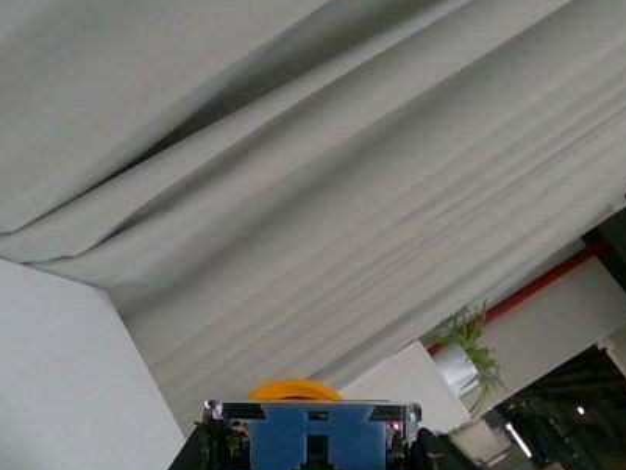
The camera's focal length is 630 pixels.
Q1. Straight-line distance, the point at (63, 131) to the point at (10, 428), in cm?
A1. 27.0 centimetres

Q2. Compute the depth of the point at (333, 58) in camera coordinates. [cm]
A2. 66.4 centimetres

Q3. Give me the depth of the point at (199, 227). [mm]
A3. 830 millimetres

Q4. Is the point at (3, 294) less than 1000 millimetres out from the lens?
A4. yes

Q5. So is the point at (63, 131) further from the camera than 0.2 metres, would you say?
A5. yes

